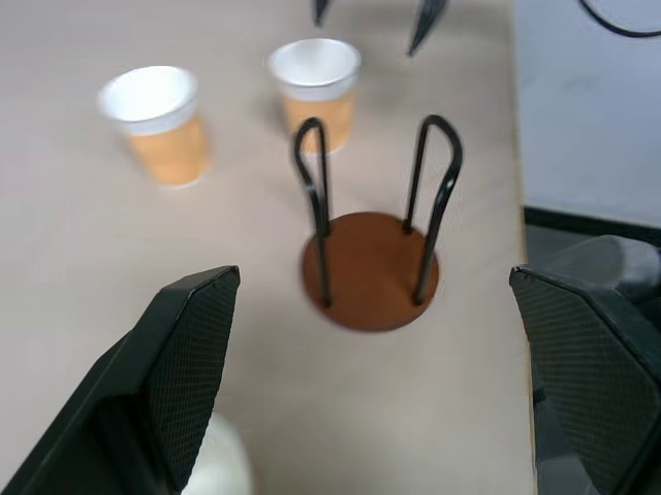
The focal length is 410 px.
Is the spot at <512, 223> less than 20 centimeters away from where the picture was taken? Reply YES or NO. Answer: NO
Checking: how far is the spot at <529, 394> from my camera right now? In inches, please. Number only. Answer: 10.1
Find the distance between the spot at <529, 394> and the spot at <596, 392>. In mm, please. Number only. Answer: 212
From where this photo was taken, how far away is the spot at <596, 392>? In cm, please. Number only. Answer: 7.1
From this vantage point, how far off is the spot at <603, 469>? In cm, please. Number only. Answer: 6.9
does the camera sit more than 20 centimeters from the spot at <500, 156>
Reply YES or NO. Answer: YES
